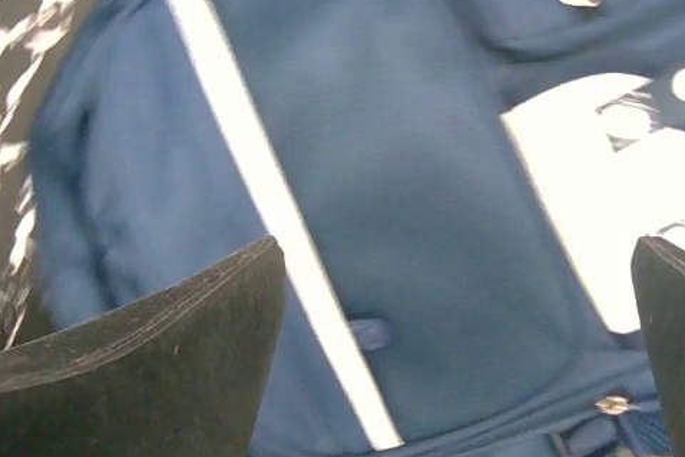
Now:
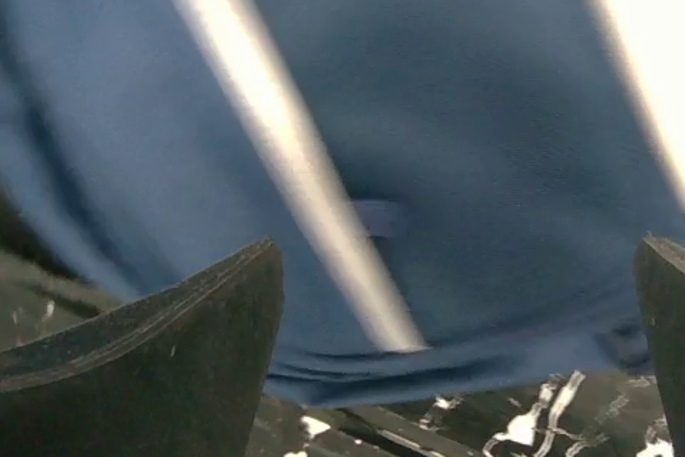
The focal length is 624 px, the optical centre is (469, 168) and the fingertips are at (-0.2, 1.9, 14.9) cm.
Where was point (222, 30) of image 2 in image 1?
[258, 192]
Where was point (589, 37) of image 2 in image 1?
[525, 200]
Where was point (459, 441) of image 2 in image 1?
out of view
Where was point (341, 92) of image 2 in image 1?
[345, 237]
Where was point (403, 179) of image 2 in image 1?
[388, 303]
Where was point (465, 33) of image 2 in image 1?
[438, 197]
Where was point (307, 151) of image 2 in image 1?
[316, 279]
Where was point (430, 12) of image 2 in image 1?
[414, 182]
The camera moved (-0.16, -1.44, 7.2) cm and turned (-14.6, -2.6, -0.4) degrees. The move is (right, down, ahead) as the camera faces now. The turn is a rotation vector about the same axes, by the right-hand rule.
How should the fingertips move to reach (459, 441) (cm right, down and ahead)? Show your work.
In image 1: out of view, so can't triangulate
Depth ≈ 34.5 cm
Right of the camera ≈ -0.6 cm
Down from the camera ≈ 15.3 cm
From the fingertips = (right, down, depth) - fingertips = (-0.6, 15.3, 34.5) - (-0.2, 1.9, 14.9) = (-0.4, 13.4, 19.6) cm
Between the fingers? no
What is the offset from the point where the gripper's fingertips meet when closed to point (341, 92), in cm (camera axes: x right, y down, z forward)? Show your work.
In image 1: (345, 237)
Lens distortion: small
Corrected for the turn = (345, 237) rotated by (14.6, 2.6, 0.4) degrees = (374, 76)
Disparity in x = 374 - 341 = 33 px
Pixels from centre = 374 - 469 = -95 px
Depth = (focal length · move right - pixels from centre · move ahead) / disparity = (624 · (-0.16) - (-95) · 7.2) / 33 = (-99.84 - (-684)) / 33 = 584.16 / 33 = 17.7 cm
Right of the camera = (x - centre x) · depth / focal length = (341 - 469) · 17.7 / 624 = -3.6 cm
Down from the camera = (y - centre y) · depth / focal length = (92 - 168) · 17.7 / 624 = -2.2 cm
From the fingertips = (right, down, depth) - fingertips = (-3.6, -2.2, 17.7) - (-0.2, 1.9, 14.9) = (-3.4, -4.1, 2.8) cm
Between the fingers? no
